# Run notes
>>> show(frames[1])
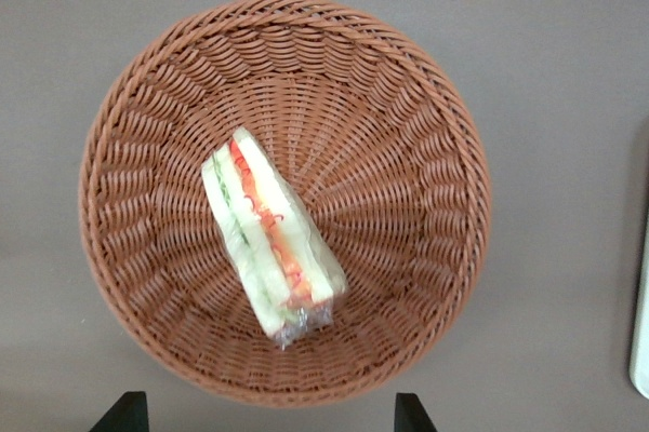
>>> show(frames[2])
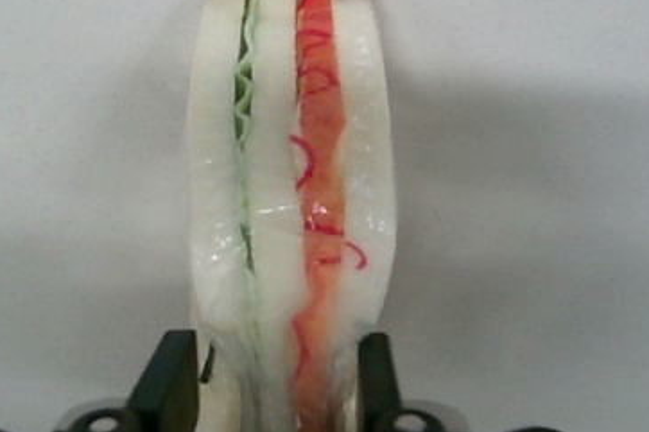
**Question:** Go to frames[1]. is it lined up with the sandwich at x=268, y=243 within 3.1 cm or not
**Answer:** nope

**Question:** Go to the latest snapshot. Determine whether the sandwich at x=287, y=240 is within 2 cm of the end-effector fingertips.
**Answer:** nope

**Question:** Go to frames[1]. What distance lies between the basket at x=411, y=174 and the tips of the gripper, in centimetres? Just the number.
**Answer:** 22.7

